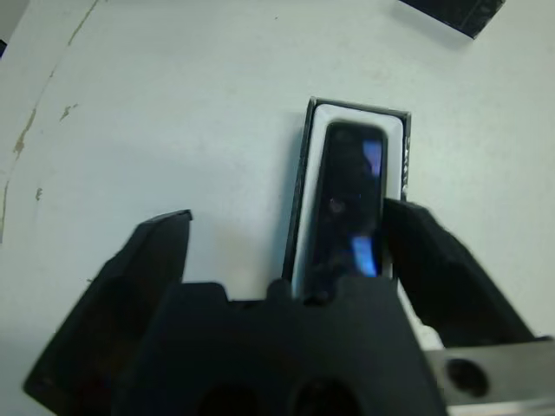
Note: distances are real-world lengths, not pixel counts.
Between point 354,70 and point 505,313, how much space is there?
0.457 feet

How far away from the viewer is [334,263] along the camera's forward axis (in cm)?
10.9

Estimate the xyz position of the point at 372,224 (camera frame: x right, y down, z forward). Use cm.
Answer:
(3.7, 0.1, 11.2)

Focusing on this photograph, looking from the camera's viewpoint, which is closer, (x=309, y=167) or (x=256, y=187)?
(x=309, y=167)

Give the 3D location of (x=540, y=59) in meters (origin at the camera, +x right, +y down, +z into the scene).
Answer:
(0.152, -0.098, 0.147)

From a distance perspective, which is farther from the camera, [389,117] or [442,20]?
[442,20]

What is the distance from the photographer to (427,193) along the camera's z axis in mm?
136

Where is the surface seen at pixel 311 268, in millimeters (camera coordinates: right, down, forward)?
(11, 20, 109)

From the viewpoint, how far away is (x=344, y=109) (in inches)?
4.70

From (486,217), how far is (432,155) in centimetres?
4.3

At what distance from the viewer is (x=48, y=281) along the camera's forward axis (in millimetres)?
132

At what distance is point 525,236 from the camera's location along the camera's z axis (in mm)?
132

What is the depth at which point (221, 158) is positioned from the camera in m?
0.140

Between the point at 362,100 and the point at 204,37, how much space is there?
0.330 ft

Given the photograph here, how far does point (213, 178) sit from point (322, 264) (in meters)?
0.074

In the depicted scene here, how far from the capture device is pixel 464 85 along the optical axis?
145mm

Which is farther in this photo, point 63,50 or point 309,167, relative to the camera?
point 63,50

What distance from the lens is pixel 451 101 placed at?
0.143 m

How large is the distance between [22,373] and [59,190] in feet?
0.318

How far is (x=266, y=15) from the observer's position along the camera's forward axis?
15.3 cm

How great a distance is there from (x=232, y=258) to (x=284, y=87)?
0.099 meters
